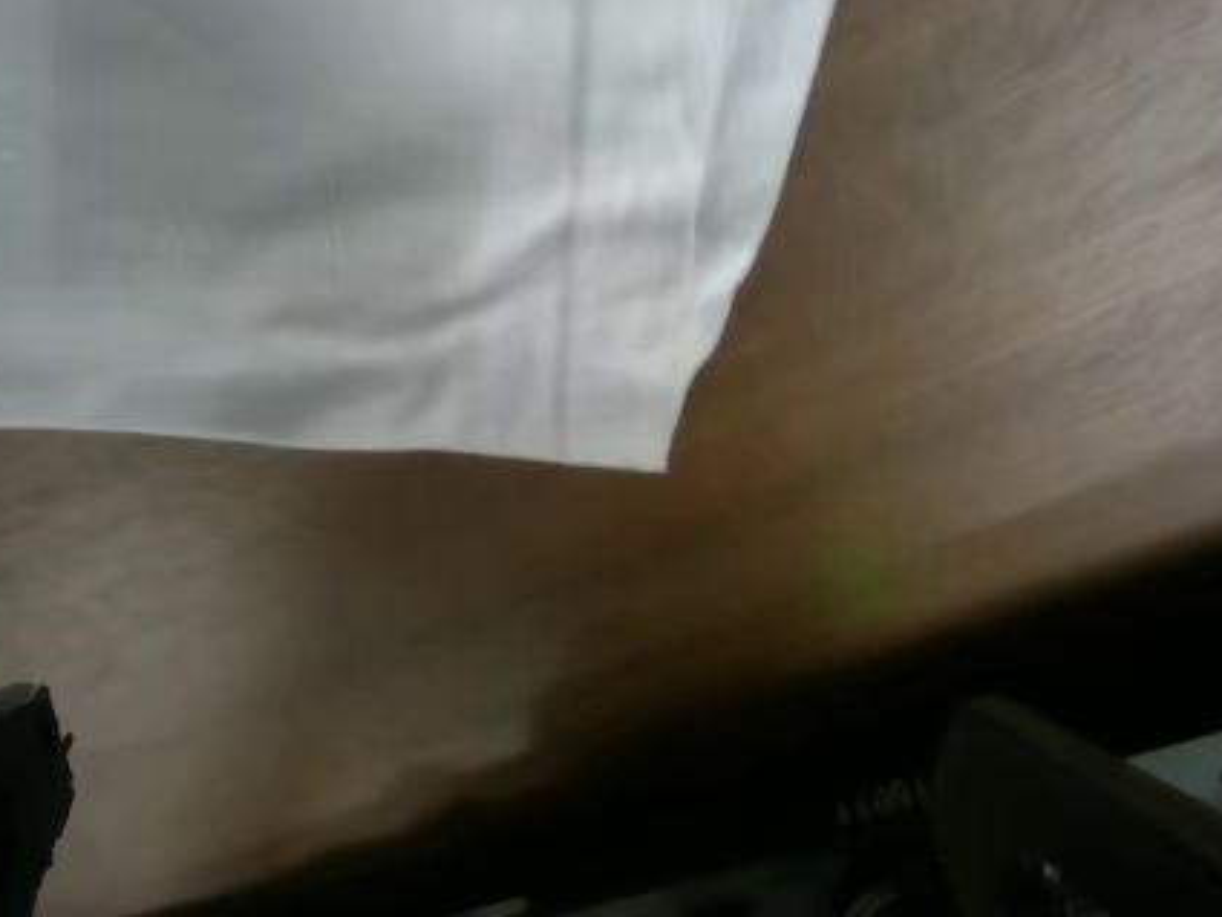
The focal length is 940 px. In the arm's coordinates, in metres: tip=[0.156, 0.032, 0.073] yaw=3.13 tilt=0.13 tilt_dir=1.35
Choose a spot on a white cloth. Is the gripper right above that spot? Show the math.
White cloth: pixel (283, 162)
Going straight down, the gripper lands at: (517, 335)
Error right in the picture ≈ -0.037 m
Error up in the picture ≈ 0.032 m
Picture right, in the arm's axes = (cos(yaw), sin(yaw)) = (cos(3.13), sin(3.13)) = (-1.000, 0.012)
Picture up, in the arm's axes = (-sin(yaw), cos(yaw)) = (-0.012, -1.000)
Move = error right × picture right + error up × picture up = -0.037 × (-1.000, 0.012) + 0.032 × (-0.012, -1.000) = (0.037, -0.032) m
New position = tip + move = (0.156, 0.032) + (0.037, -0.032) = (0.193, 0.000) m
Distance to move = √(0.037² + (-0.032)²) = 0.049 m
Lined up (within 0.02 m)? 0.049 ≥ 0.02, so no
